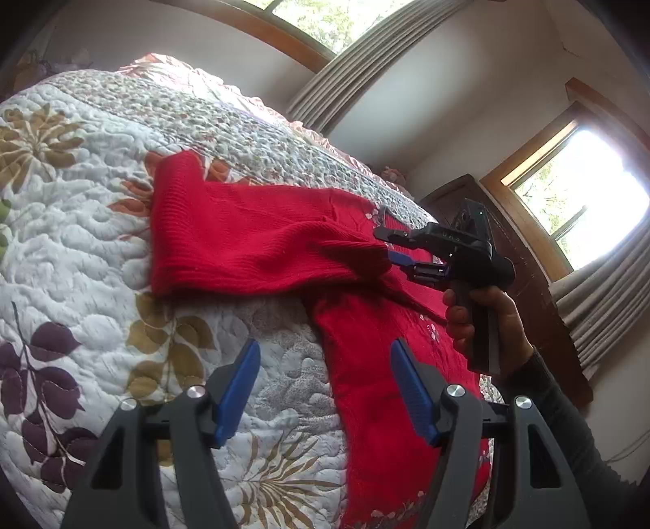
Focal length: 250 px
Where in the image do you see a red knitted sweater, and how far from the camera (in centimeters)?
(366,366), 21.5 centimetres
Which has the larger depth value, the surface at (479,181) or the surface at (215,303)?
The surface at (479,181)
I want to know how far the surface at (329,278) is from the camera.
Around 22.6 centimetres
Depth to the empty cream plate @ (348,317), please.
Empty cream plate not found
